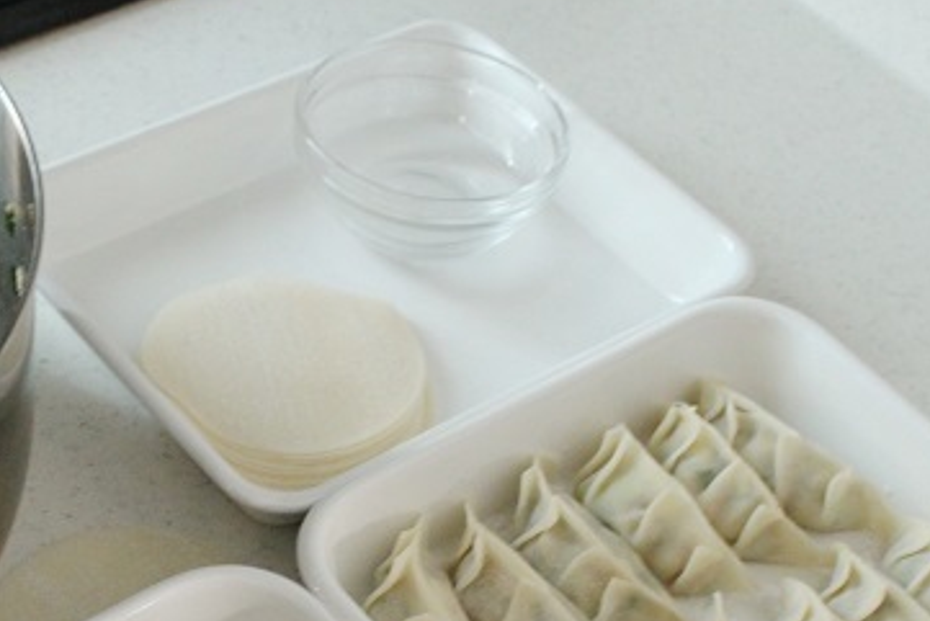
1. How far does the small glass bowl at (431, 143) lie from the point of view of this shot?
A) 1447 millimeters
B) 4097 millimeters
C) 2435 millimeters
D) 860 millimeters
D)
2. The small glass bowl at (431, 143) width?
A) 162 millimeters
B) 89 millimeters
C) 296 millimeters
B)
